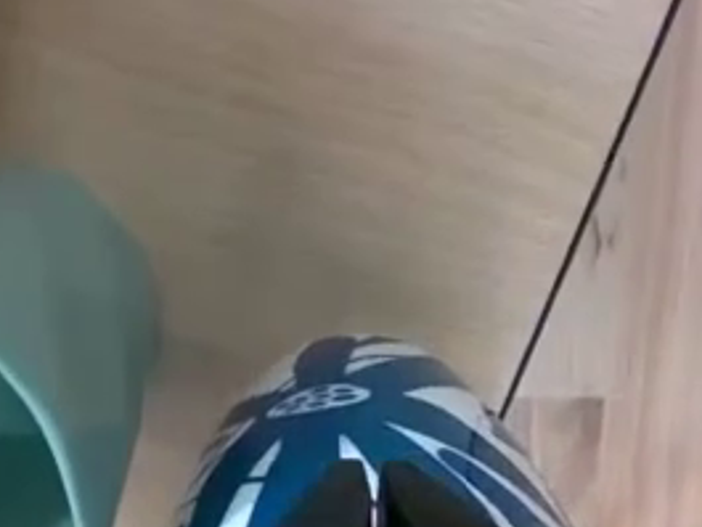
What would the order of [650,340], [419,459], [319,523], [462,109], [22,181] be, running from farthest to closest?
[650,340] → [462,109] → [22,181] → [419,459] → [319,523]

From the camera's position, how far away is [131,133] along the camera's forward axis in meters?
0.192

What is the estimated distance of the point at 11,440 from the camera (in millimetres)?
205

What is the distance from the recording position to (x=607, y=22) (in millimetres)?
189

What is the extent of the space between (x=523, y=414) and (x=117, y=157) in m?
0.146

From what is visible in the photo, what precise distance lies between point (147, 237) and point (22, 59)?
0.152 feet

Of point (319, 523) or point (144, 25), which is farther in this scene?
point (144, 25)

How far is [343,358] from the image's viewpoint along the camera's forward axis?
0.174 m

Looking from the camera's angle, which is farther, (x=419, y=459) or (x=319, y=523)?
(x=419, y=459)

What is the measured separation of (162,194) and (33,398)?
99mm

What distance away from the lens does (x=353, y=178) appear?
0.645 ft

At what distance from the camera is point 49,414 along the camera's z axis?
10.5 cm

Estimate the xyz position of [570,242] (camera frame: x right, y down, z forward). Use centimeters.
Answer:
(5.0, -0.4, 20.1)

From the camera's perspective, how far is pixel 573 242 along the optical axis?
0.661 feet

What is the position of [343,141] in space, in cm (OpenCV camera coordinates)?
(-0.2, -2.7, 19.4)

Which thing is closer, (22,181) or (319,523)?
(319,523)

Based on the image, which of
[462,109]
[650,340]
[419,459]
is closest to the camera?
[419,459]

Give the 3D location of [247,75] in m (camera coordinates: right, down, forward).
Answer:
(-0.023, -0.040, 0.190)

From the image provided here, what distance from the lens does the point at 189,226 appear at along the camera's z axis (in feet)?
0.651

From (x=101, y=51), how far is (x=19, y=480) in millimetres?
97

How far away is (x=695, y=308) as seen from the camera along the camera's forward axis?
10.13 inches

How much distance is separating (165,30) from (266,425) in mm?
90

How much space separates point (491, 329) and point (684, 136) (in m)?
0.083
